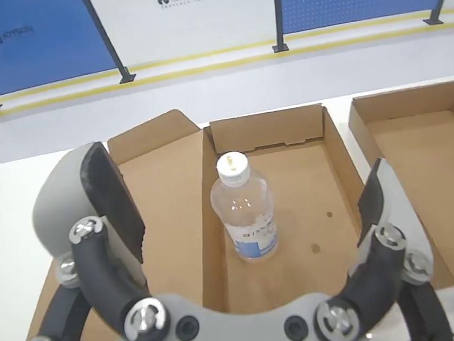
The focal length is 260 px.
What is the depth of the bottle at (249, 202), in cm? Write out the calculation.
Real size ≈ 6.2 cm
Edge pixels: (219, 218), (270, 191)
Apparent size = √((270 - 219)² + (218 - 191)²) = 58 px
Distance = focal length · real size / apparent size = 260 · 6.2 / 58 = 27.8 cm
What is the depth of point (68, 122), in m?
2.101
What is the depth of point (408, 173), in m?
0.413
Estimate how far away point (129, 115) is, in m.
2.031
